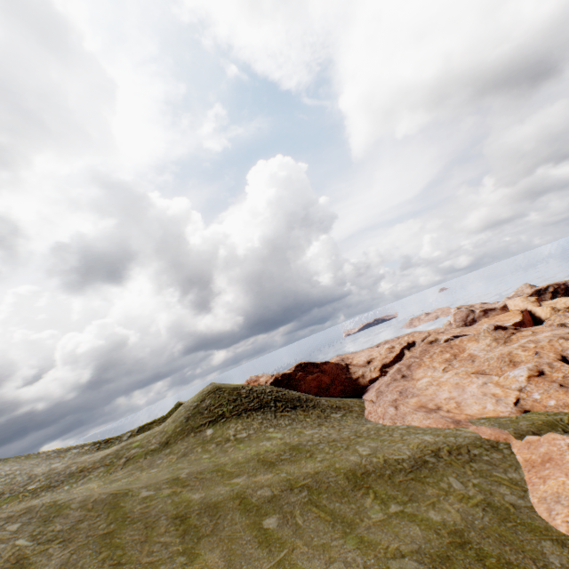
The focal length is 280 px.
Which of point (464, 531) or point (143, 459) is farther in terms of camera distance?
point (143, 459)

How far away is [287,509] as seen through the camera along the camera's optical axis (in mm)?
14586

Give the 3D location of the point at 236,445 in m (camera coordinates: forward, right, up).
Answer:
(27.70, -4.72, -15.71)

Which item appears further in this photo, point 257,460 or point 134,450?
point 134,450

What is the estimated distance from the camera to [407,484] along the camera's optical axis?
15.9 metres

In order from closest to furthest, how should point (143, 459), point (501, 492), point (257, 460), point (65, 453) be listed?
1. point (501, 492)
2. point (257, 460)
3. point (143, 459)
4. point (65, 453)

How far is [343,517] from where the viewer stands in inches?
536

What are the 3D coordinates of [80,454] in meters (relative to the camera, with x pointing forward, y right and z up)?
(46.62, -33.44, -27.90)

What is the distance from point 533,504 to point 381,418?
18.3 meters

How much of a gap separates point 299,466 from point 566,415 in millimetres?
21240

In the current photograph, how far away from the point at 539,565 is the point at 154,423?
60.6m

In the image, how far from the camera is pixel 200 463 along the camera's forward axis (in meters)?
24.2

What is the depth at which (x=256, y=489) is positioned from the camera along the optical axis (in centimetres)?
1675

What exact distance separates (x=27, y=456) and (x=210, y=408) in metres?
37.5

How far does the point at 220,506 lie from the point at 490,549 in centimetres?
1232

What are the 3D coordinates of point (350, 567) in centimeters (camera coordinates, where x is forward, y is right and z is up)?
(1011, 235, -1006)

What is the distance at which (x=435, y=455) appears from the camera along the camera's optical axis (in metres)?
18.8

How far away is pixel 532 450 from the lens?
1720 cm

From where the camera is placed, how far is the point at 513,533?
11352mm

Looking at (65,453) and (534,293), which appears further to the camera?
(534,293)

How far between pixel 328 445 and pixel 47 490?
2816 centimetres

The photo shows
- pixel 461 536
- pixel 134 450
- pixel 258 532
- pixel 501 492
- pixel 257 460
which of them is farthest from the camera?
pixel 134 450

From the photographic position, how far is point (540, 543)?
10742 millimetres
